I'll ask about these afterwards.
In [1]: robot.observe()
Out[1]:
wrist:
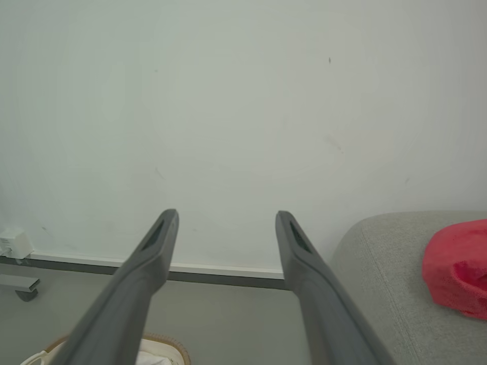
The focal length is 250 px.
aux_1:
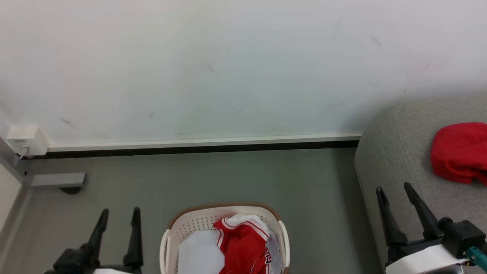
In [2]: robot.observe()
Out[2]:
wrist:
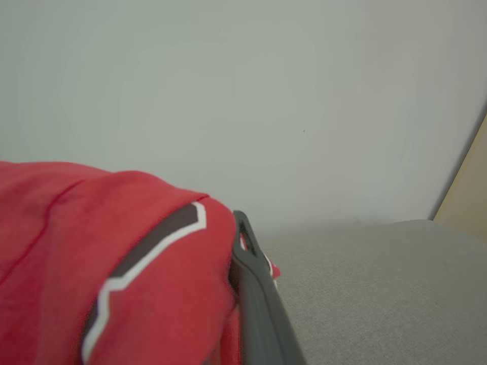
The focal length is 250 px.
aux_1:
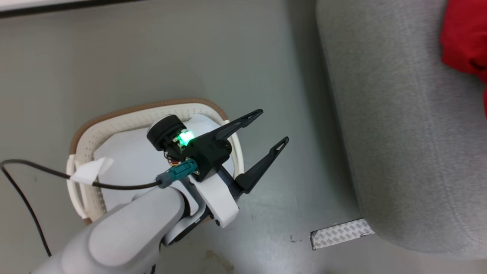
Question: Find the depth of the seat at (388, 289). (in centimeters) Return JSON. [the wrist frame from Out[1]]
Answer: {"estimate_cm": 31.4}

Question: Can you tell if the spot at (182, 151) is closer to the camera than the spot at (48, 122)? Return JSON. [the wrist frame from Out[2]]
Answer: {"estimate": false}

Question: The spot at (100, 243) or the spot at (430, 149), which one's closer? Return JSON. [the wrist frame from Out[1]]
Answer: {"estimate": "spot at (430, 149)"}

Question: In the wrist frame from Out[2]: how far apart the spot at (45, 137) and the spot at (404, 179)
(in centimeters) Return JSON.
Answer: {"estimate_cm": 86.1}

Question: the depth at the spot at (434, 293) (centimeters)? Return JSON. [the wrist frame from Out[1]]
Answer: {"estimate_cm": 25.6}

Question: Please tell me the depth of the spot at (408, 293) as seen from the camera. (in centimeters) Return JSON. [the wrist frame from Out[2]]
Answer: {"estimate_cm": 35.2}

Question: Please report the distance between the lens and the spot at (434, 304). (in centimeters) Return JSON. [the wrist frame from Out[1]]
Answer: {"estimate_cm": 26.8}

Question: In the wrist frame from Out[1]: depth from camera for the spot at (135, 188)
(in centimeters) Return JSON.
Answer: {"estimate_cm": 66.3}

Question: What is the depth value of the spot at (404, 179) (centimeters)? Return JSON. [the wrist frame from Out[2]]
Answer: {"estimate_cm": 75.0}

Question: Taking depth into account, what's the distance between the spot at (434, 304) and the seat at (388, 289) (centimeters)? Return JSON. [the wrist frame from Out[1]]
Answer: {"estimate_cm": 5.3}

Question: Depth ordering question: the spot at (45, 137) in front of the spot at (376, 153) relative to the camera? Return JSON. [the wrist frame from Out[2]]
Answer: {"estimate": true}

